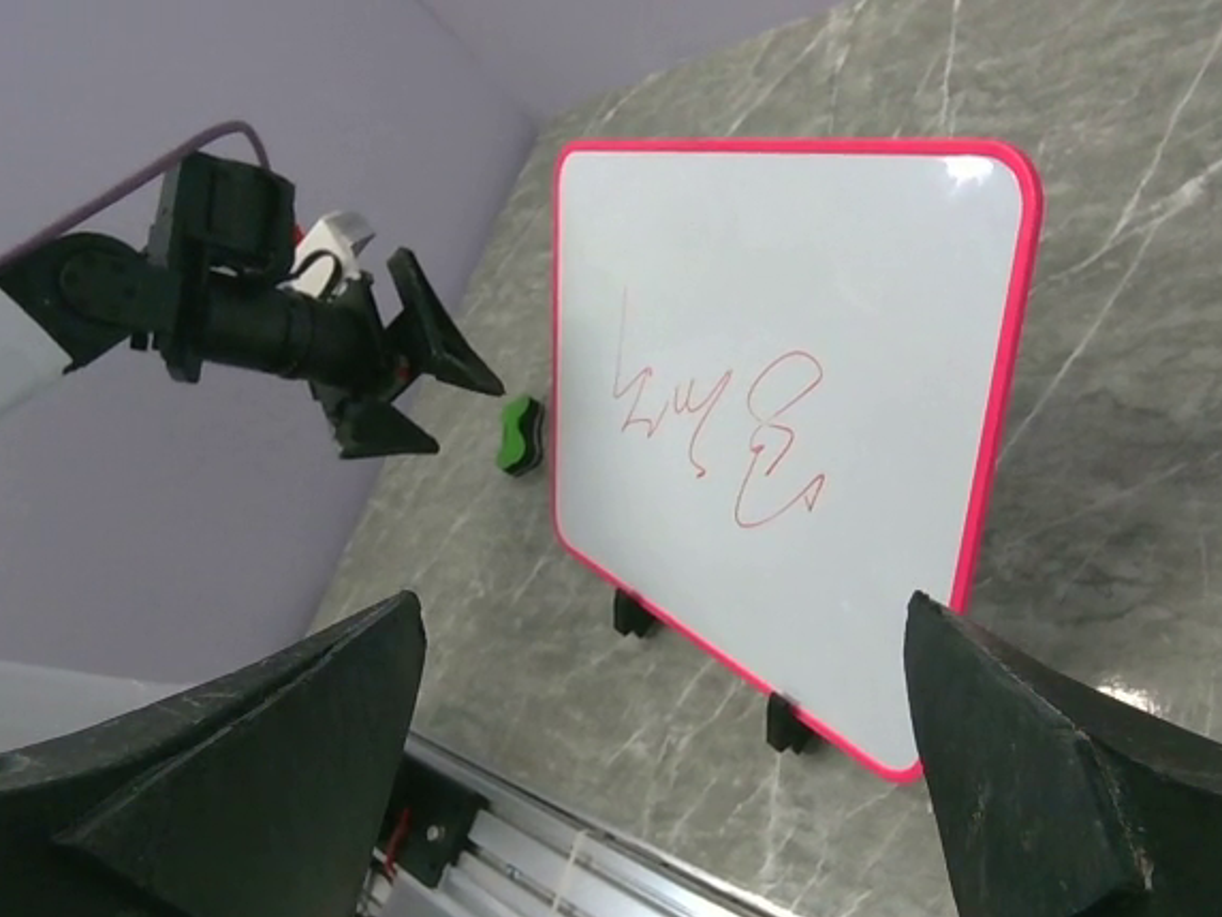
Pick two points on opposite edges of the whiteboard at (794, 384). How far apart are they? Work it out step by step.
Physical span ~ 27.3 cm
Edge pixels: (790, 698), (798, 142)
Span in the image = sqrt((798 - 790)**2 + (698 - 142)**2) = 556 px
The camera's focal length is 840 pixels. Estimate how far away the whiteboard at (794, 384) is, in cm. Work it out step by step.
Depth = focal length * physical span / span in the image = 840 * 27.3 / 556 = 41.2 cm
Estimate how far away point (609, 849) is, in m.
0.513
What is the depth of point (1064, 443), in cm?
44.4
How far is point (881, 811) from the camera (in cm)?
42.3
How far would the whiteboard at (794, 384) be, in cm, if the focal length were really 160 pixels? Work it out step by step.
Depth = focal length * physical span / span in the image = 160 * 27.3 / 556 = 7.9 cm
